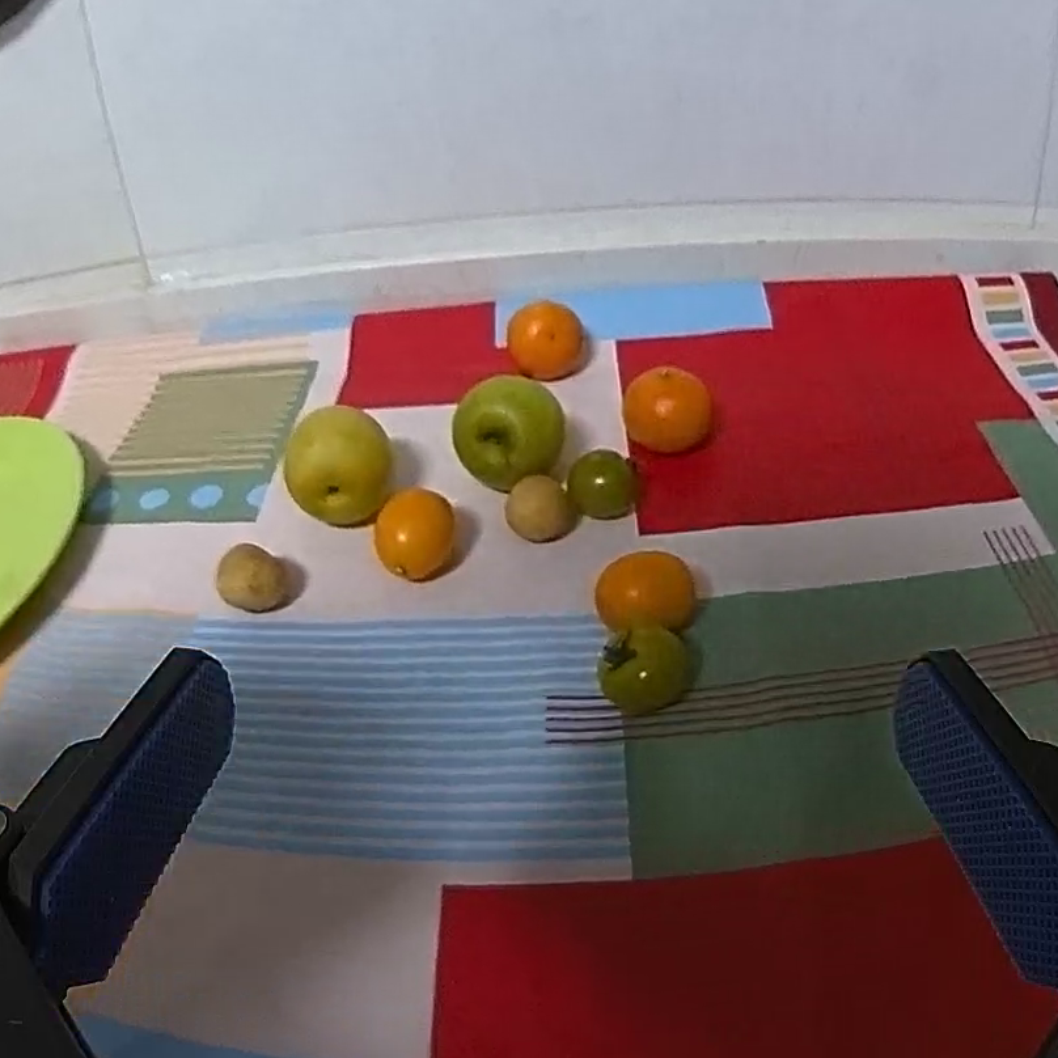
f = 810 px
The distance from the yellow-green tomato seen at (650, 668) to the green apple seen at (511, 419) is 12.7 centimetres.
To fit around the yellow-green tomato seen at (650, 668), the fingers should spread 3.1 centimetres.
The green apple seen at (511, 419) is roughly 4.7 centimetres across.
